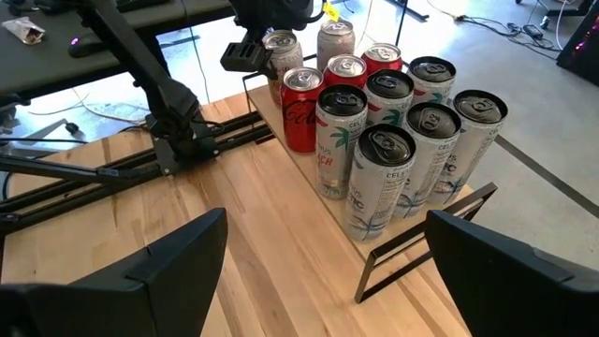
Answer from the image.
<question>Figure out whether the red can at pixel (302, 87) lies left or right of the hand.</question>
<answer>left</answer>
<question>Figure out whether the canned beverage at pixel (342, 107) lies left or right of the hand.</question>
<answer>right</answer>
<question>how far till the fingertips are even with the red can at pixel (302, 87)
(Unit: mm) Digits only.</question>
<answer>317</answer>
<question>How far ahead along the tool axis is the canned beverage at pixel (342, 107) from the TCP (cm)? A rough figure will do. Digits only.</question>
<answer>23</answer>
